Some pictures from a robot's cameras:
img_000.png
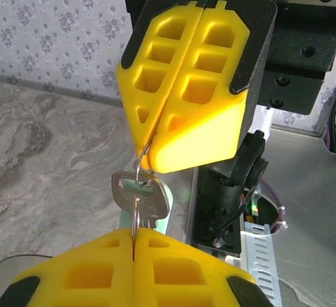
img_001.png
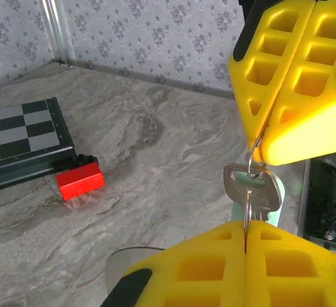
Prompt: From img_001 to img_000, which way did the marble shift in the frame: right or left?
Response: left

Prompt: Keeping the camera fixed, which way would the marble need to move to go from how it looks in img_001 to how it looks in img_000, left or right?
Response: left

